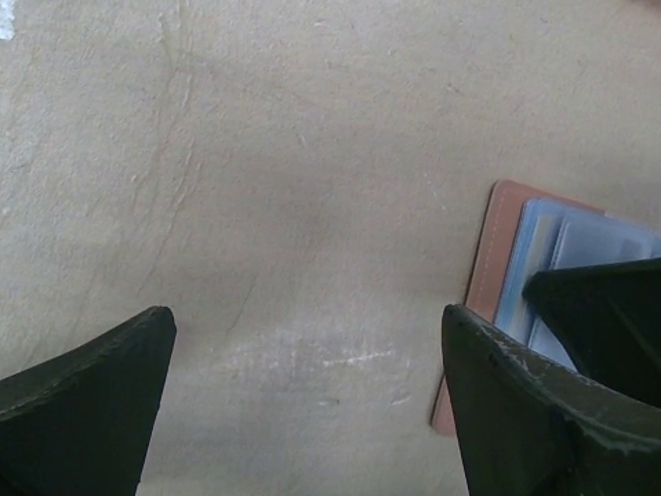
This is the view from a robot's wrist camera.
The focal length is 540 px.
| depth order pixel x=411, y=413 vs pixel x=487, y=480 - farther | pixel x=411, y=413 |
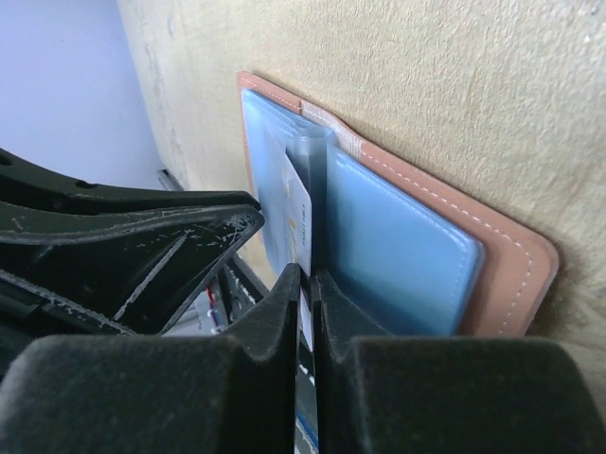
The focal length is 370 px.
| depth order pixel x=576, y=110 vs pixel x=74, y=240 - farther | pixel x=74, y=240 |
